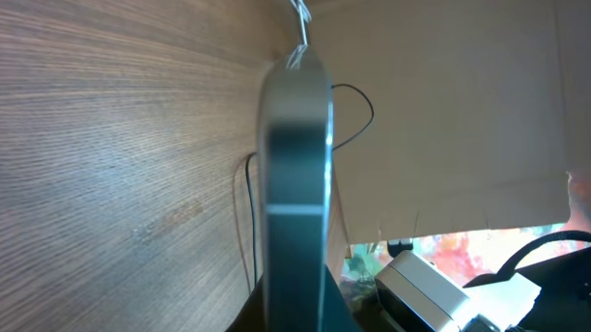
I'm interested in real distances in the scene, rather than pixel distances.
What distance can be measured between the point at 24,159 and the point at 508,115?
1015mm

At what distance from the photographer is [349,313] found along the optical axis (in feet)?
0.21

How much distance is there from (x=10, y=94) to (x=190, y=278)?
17.9 centimetres

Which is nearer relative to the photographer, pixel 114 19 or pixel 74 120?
pixel 74 120

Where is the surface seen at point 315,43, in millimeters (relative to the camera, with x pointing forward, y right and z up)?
(927, 59, 362)

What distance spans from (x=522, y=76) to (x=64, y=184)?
1.01m

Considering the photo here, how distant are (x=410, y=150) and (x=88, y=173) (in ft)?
2.91

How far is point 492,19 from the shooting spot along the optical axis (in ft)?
2.66

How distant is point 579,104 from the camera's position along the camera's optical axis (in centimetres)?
81.3

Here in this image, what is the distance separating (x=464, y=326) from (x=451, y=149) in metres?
0.88

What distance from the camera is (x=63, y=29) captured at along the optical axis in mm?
191

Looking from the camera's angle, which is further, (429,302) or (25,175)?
(25,175)

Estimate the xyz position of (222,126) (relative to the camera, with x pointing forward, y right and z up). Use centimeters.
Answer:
(35.9, -8.3, 4.5)

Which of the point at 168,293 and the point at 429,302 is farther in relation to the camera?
the point at 168,293

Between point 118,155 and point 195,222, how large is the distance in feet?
0.32

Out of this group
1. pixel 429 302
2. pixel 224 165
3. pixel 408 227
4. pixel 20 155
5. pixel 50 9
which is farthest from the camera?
pixel 408 227

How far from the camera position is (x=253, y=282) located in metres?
0.37

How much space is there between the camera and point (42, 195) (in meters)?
0.17

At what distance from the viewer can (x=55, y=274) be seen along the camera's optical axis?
0.17 meters

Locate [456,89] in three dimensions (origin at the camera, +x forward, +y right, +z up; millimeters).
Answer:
(869, 450, 215)

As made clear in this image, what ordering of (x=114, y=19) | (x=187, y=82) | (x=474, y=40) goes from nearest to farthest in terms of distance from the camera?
(x=114, y=19)
(x=187, y=82)
(x=474, y=40)

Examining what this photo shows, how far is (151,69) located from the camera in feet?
0.85

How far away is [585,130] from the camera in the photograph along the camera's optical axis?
824mm
